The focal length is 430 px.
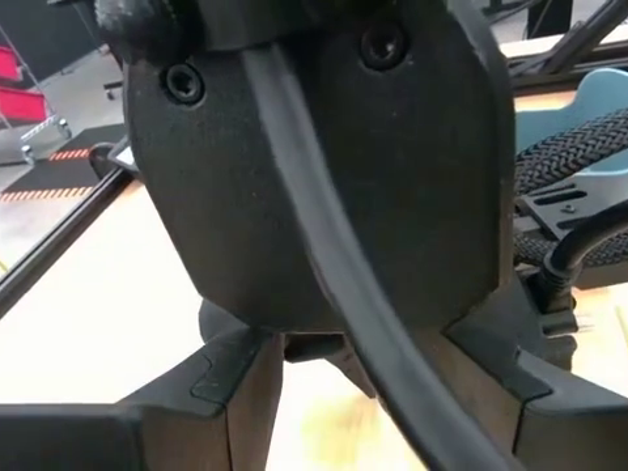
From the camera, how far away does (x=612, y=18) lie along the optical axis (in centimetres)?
39.7

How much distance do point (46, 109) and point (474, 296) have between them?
441.8cm

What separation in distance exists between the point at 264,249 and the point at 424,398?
0.118ft

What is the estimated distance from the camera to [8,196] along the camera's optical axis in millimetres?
3053

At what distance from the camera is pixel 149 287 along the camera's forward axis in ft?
1.232

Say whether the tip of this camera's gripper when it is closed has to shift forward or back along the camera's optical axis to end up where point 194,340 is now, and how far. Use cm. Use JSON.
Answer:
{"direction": "forward", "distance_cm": 20.4}

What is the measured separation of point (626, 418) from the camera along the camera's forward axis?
0.043 m

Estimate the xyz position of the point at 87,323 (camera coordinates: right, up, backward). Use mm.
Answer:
(-193, -75, -359)

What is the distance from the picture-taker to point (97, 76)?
5.123 metres

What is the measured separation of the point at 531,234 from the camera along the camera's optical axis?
17.5 cm

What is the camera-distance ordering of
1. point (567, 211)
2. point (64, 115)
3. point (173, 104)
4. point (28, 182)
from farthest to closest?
point (64, 115), point (28, 182), point (567, 211), point (173, 104)

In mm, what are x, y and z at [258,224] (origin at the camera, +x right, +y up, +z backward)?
(-9, 2, -71)

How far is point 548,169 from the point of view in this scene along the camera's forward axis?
0.386 feet

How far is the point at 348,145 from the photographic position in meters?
0.062

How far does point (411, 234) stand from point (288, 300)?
2.6cm

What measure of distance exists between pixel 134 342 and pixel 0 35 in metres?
4.382

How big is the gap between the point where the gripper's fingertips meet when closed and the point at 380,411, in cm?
15.2

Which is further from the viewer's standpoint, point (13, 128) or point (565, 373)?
point (13, 128)

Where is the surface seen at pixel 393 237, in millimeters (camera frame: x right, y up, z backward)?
(13, 0, -68)

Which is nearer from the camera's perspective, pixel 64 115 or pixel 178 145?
pixel 178 145

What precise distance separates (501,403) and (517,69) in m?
0.513

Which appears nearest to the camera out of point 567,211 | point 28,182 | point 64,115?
point 567,211

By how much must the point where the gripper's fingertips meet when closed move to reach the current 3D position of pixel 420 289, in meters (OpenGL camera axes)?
(0.007, 0.011, 0.037)

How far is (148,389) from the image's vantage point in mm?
60

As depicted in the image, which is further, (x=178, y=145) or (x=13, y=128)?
(x=13, y=128)

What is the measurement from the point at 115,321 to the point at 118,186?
23.9 centimetres

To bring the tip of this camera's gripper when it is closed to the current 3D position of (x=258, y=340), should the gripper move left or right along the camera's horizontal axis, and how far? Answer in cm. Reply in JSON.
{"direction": "left", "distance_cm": 2.1}
